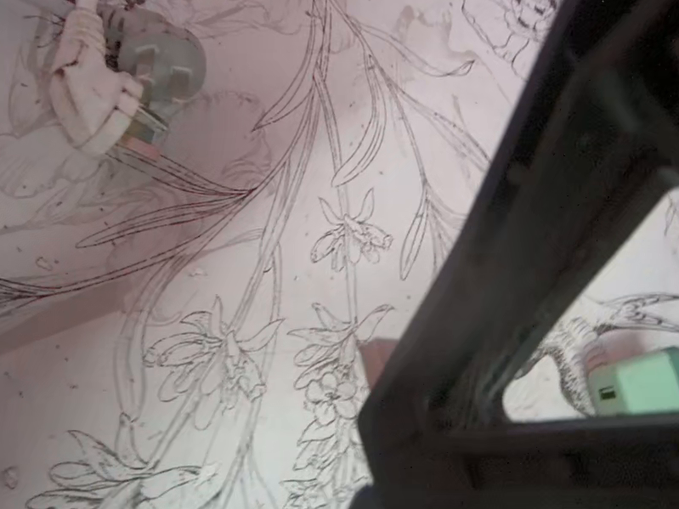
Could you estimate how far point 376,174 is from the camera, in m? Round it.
0.29 metres
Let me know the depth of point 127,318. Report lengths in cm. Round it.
24 centimetres
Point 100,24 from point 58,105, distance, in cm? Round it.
4 centimetres
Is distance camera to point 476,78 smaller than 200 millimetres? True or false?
False
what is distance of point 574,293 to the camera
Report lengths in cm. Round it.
9 centimetres
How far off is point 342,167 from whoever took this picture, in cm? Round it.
28 centimetres
